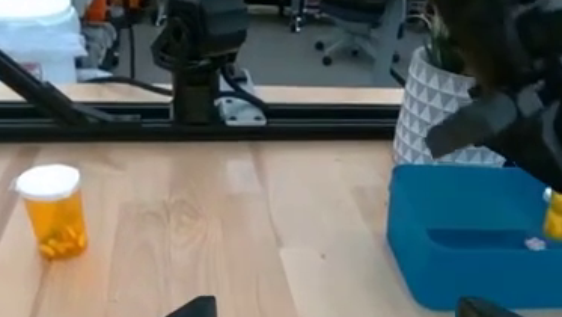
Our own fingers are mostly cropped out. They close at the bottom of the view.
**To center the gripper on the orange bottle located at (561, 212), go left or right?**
Right

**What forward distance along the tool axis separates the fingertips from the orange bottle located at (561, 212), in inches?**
10.6 inches

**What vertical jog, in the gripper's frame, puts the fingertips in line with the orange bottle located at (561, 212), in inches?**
2.6 inches down

